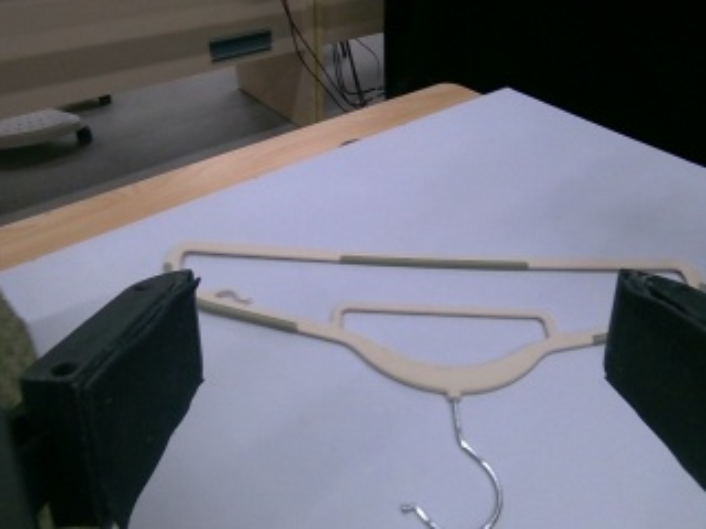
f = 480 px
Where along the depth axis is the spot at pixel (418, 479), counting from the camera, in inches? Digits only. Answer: 10.0
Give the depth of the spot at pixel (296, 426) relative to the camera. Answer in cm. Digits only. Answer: 27.5
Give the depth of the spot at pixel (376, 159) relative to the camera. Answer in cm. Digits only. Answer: 49.9
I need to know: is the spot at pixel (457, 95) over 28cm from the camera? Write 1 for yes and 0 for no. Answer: 1
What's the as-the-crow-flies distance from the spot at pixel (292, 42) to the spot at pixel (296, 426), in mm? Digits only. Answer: 1552
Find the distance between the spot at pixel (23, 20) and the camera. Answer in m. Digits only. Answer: 1.112
